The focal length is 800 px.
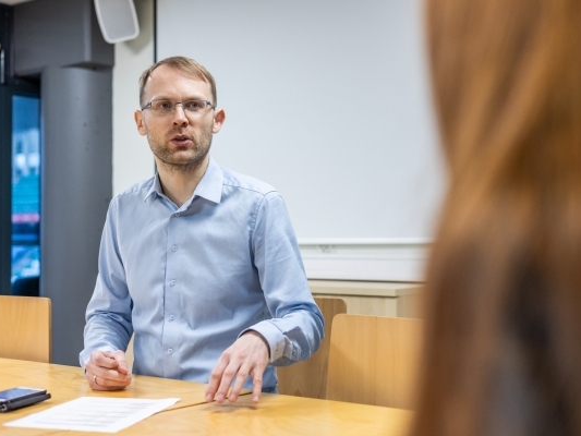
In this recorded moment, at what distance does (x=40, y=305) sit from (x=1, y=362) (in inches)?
14.1

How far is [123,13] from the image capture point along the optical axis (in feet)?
16.1

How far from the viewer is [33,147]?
18.7 feet

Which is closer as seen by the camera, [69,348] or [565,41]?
[565,41]

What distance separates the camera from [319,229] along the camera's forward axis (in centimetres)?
434

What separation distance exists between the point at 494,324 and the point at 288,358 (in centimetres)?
174

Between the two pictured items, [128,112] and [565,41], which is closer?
[565,41]

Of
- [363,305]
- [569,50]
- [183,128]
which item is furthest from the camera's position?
[363,305]

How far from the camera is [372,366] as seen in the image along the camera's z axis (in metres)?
2.12

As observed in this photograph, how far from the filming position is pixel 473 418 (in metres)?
0.40

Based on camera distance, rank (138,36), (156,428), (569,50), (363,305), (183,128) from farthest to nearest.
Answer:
(138,36)
(363,305)
(183,128)
(156,428)
(569,50)

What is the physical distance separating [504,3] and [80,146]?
16.2 ft

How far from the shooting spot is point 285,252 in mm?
2338

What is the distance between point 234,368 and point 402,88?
8.11 feet

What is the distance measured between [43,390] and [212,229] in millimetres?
707

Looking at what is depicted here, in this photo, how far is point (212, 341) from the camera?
7.64 feet

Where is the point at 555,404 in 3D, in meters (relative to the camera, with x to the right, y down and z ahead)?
(0.13, 0.09, 0.40)

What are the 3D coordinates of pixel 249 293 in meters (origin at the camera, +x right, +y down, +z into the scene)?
(-0.12, 0.23, 2.40)

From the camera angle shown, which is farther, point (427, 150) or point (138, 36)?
point (138, 36)

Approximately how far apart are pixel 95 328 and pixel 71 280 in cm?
282

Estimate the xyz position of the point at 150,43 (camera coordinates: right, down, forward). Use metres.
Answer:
(-0.88, -1.11, 5.07)

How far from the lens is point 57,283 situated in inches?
203

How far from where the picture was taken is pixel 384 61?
4053mm
